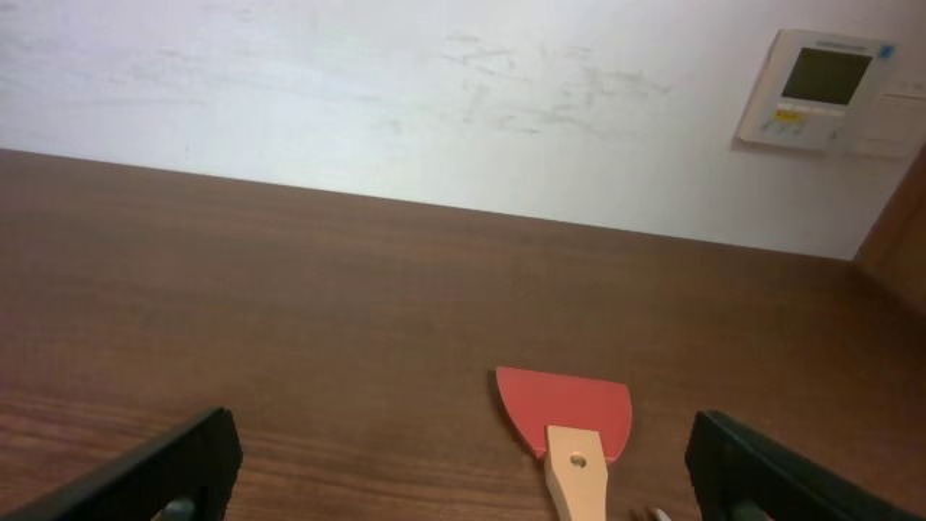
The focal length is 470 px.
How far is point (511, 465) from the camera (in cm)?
29.3
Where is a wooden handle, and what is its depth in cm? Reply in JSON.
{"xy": [576, 468], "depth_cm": 27.8}
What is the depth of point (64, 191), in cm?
53.3
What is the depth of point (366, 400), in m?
0.325
